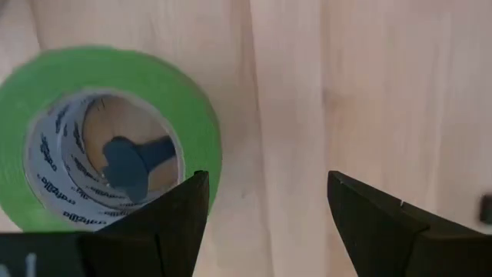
### Is the gap between the fingertips and the green tape roll smaller than 20 cm? Answer yes or no.
Yes.

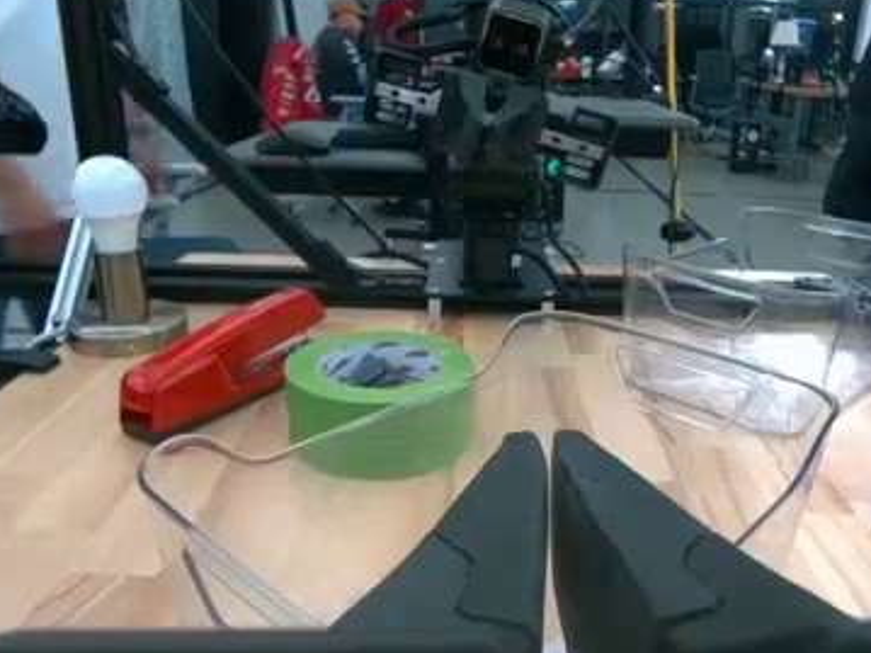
### Is the gap between the fingertips and the green tape roll smaller than 19 cm? Answer yes or no.
No.

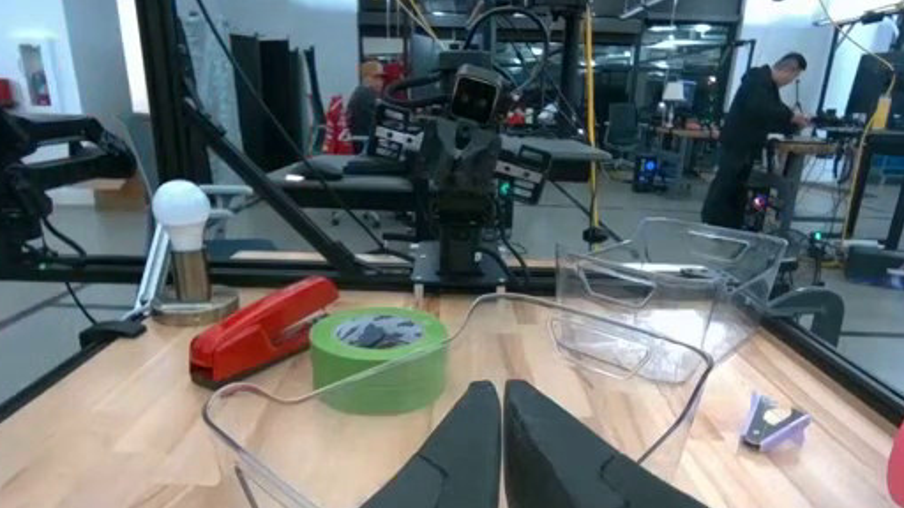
### Is the gap between the fingertips and the green tape roll smaller than 60 cm? Answer yes or no.
Yes.

